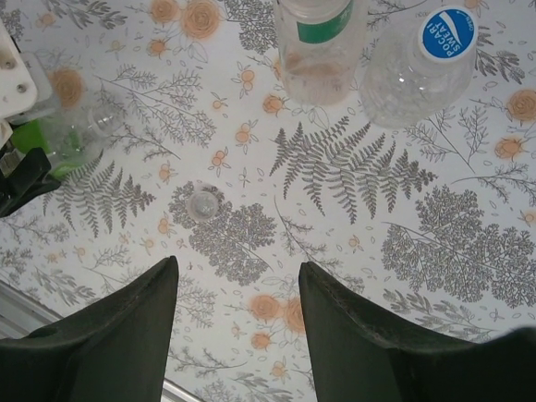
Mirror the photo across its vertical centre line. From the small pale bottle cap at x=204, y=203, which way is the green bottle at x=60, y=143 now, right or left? right
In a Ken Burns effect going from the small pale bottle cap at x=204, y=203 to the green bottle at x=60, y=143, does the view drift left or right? left
